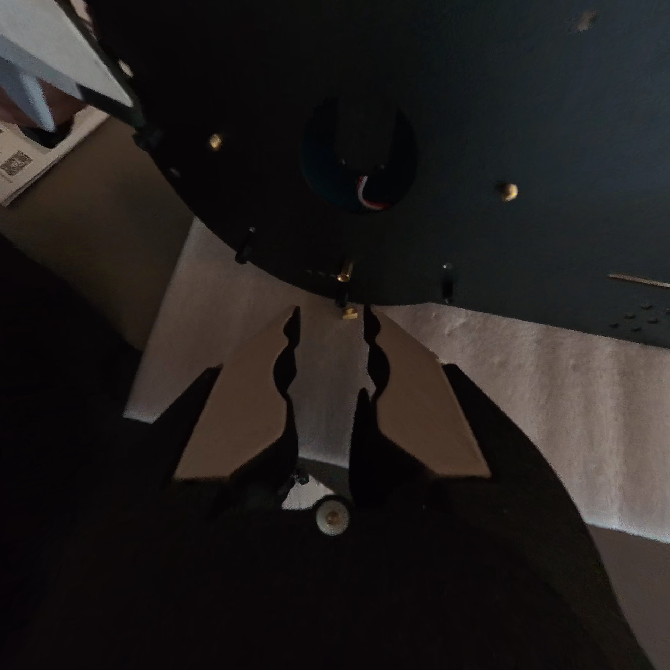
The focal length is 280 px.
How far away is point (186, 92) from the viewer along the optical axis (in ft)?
0.283

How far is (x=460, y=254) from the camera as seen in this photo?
4.71 inches

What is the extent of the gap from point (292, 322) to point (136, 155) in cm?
21.0

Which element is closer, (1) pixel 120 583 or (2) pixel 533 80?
(1) pixel 120 583

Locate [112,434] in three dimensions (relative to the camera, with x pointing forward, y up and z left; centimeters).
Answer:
(15.6, -5.4, 12.1)

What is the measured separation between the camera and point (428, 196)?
100mm

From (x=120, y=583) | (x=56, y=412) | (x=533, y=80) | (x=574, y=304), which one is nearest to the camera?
(x=120, y=583)

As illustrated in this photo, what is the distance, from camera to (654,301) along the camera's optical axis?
11.9 cm

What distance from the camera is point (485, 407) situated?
7.8 cm

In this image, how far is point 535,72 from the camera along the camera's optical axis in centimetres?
6.8

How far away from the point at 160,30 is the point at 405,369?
4.53 inches

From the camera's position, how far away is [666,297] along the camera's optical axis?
0.116 metres

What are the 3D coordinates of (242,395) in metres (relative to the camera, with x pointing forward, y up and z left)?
(0.082, -0.017, 0.027)

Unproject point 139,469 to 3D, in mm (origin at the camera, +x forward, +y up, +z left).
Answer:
(63, -30, 43)

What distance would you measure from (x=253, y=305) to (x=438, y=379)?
11.8 cm

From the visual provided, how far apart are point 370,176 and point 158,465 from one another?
0.372 feet

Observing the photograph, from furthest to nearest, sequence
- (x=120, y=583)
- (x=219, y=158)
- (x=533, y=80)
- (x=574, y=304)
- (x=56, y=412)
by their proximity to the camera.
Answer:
(x=56, y=412), (x=574, y=304), (x=219, y=158), (x=533, y=80), (x=120, y=583)

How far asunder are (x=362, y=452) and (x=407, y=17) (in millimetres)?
150

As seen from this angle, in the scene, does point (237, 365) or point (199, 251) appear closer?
point (237, 365)

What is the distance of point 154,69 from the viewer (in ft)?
0.272

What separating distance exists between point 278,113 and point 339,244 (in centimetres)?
5.3

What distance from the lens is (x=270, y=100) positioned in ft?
0.275

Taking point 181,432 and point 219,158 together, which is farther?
point 219,158
